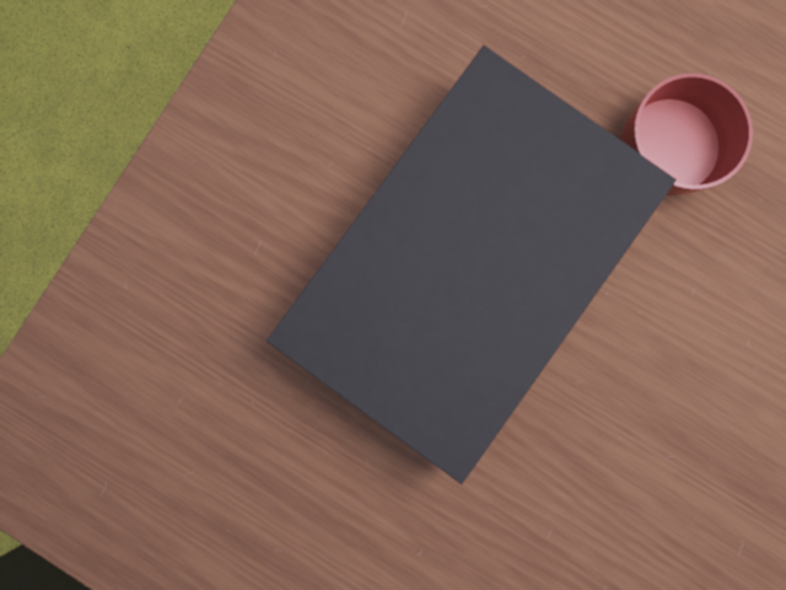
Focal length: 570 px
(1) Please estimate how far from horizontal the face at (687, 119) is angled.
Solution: 0°.
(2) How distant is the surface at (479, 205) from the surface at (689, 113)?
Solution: 19.1 centimeters.
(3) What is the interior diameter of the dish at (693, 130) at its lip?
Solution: 7.4 centimeters.
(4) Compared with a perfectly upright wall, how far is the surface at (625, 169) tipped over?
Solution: 90°.
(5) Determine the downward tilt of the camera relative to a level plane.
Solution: 87°.
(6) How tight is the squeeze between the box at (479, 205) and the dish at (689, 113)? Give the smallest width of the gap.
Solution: 0.8 centimeters.
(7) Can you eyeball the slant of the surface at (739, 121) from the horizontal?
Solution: 87°.
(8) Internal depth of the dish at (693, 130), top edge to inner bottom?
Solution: 3.1 centimeters.
